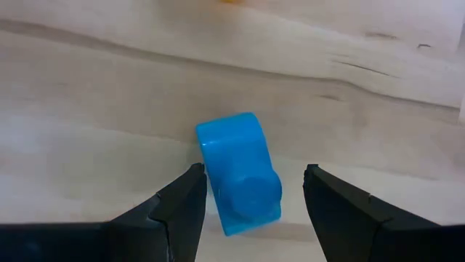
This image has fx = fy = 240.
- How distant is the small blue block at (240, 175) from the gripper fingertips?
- 0.3 in
